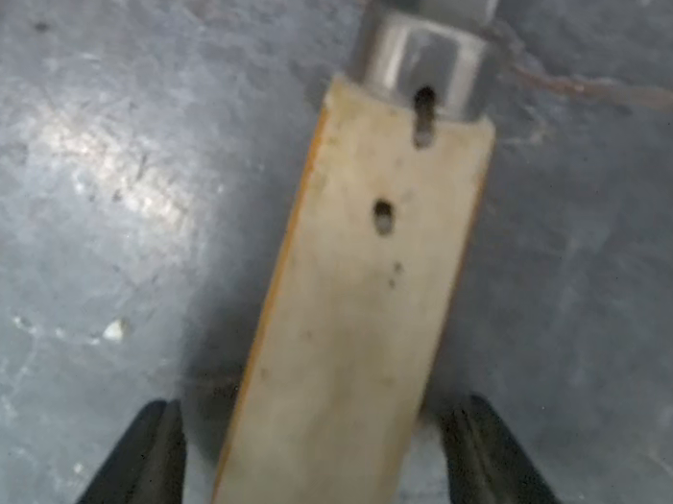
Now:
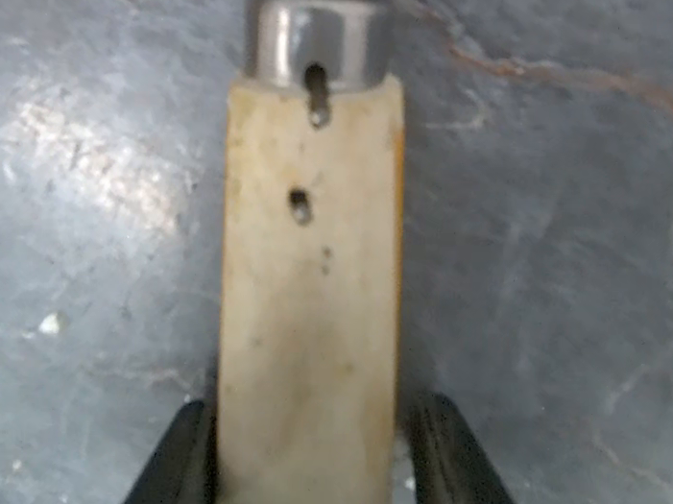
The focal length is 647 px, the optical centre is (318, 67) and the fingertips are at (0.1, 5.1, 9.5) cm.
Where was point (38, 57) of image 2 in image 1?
[109, 71]
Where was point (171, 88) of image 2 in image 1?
[236, 103]
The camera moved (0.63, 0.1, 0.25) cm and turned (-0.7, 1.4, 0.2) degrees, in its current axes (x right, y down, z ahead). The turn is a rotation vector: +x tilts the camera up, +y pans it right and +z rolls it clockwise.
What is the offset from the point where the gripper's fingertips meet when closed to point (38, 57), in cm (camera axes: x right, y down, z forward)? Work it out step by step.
Match in image 1: (109, 71)
Lens distortion: small
Corrected for the turn = (109, 71) rotated by (0.7, -1.4, -0.2) degrees = (91, 64)
Disparity in x = 91 - 38 = 53 px
Pixels from centre = 91 - 318 = -227 px
Depth = (focal length * move right - pixels from centre * move ahead) / disparity = (647 * 0.63 - (-227) * 0.25) / 53 = (407.61 - (-56.75)) / 53 = 464.36 / 53 = 8.8 cm
Right of the camera = (x - centre x) * depth / focal length = (38 - 318) * 8.8 / 647 = -3.8 cm
Down from the camera = (y - centre y) * depth / focal length = (57 - 67) * 8.8 / 647 = -0.1 cm
From the fingertips = (right, down, depth) - fingertips = (-3.8, -0.1, 8.8) - (0.1, 5.1, 9.5) = (-3.9, -5.2, -0.7) cm
Would the fingertips close on that exact spot? no
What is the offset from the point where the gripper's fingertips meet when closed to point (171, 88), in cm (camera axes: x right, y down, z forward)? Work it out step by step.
Match in image 1: (236, 103)
Lens distortion: small
Corrected for the turn = (236, 103) rotated by (0.7, -1.4, -0.2) degrees = (220, 95)
Disparity in x = 220 - 171 = 49 px
Pixels from centre = 220 - 318 = -98 px
Depth = (focal length * move right - pixels from centre * move ahead) / disparity = (647 * 0.63 - (-98) * 0.25) / 49 = (407.61 - (-24.5)) / 49 = 432.11 / 49 = 8.8 cm
Right of the camera = (x - centre x) * depth / focal length = (171 - 318) * 8.8 / 647 = -2.0 cm
Down from the camera = (y - centre y) * depth / focal length = (88 - 67) * 8.8 / 647 = 0.3 cm
From the fingertips = (right, down, depth) - fingertips = (-2.0, 0.3, 8.8) - (0.1, 5.1, 9.5) = (-2.1, -4.8, -0.7) cm
Would the fingertips close on that exact spot? no
